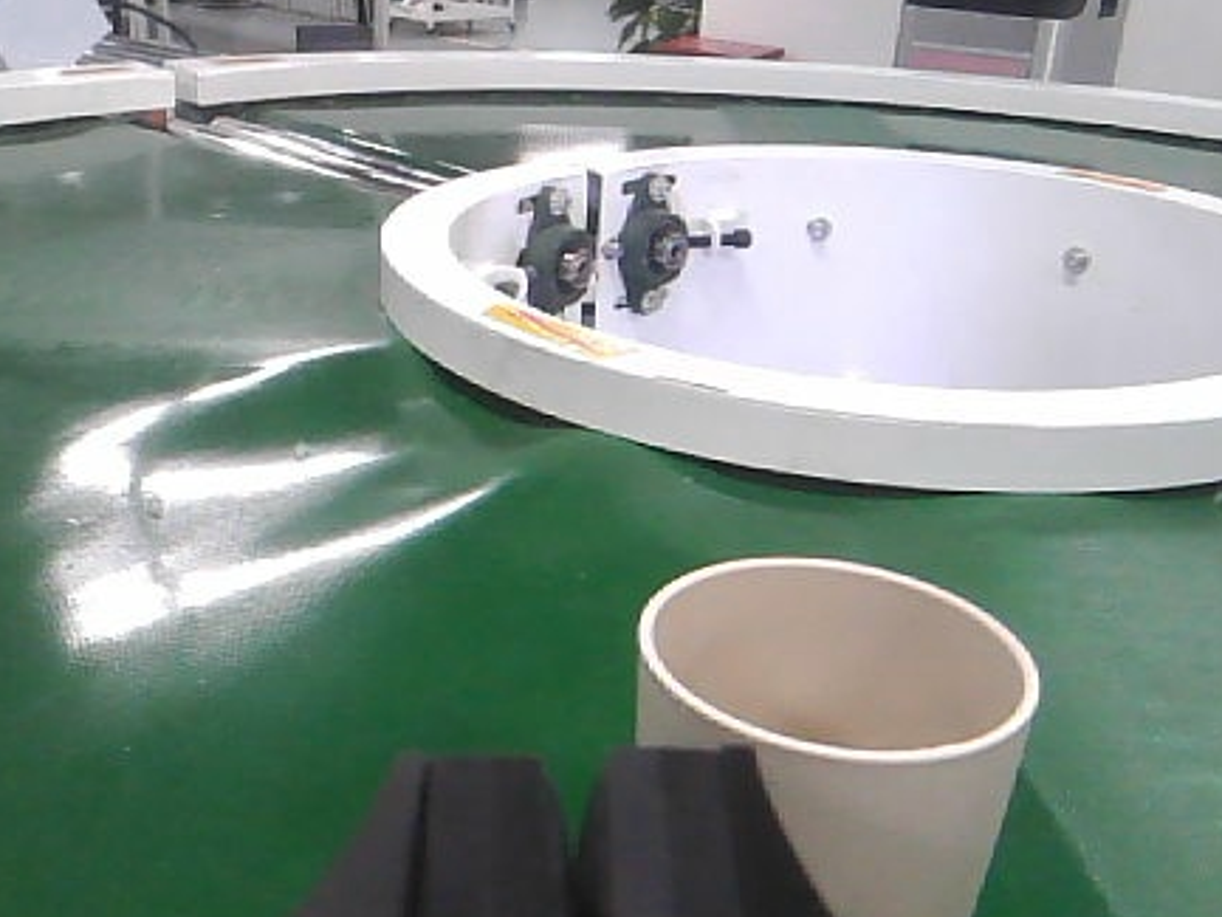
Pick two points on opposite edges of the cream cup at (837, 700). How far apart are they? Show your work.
Physical span ≈ 8.1 cm
Opposite edges: (711, 568), (989, 860)
Apparent span = √((989 − 711)² + (860 − 568)²) = 403 px
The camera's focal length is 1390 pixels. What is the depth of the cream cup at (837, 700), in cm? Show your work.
Depth = focal length × physical span ÷ apparent span = 1390 × 8.1 ÷ 403 = 27.9 cm
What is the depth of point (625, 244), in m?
1.025
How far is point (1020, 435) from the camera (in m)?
0.571
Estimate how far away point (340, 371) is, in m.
0.693
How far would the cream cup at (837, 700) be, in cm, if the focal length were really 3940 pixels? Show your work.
Depth = focal length × physical span ÷ apparent span = 3940 × 8.1 ÷ 403 = 79.2 cm
